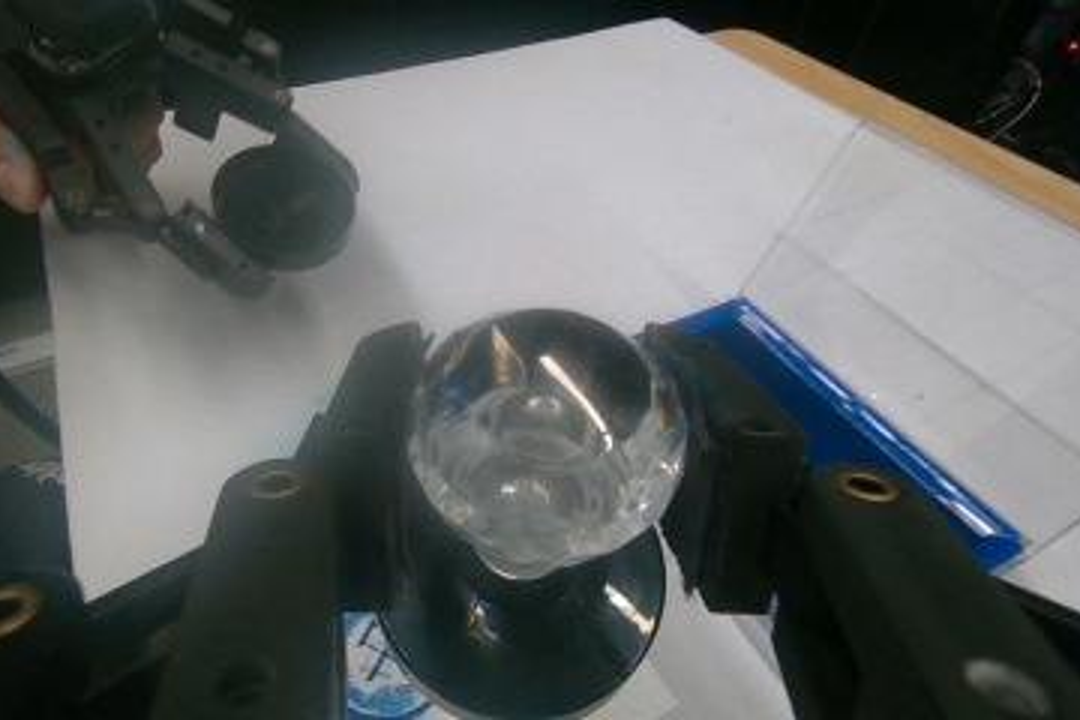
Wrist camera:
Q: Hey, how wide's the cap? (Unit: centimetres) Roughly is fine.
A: It's about 5 centimetres across.
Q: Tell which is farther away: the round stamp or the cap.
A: The cap, I'd say.
